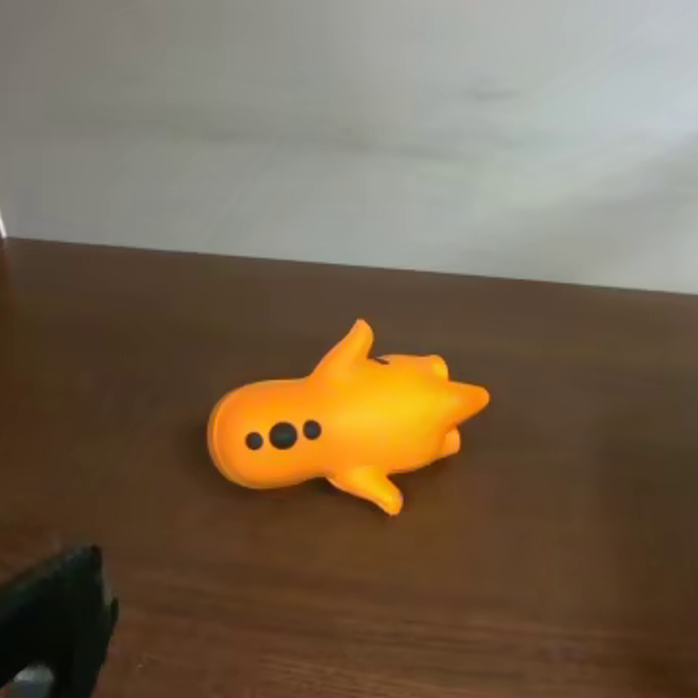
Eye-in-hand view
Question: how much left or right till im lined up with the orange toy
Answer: Left 1.3 inches.

